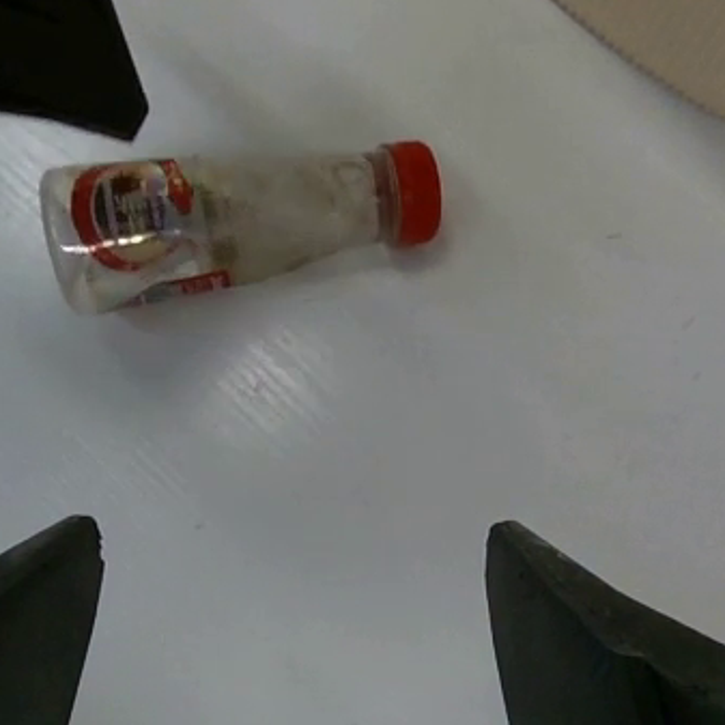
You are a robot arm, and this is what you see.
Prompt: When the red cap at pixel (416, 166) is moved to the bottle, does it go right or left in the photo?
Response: left

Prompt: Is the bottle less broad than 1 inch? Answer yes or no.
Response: no

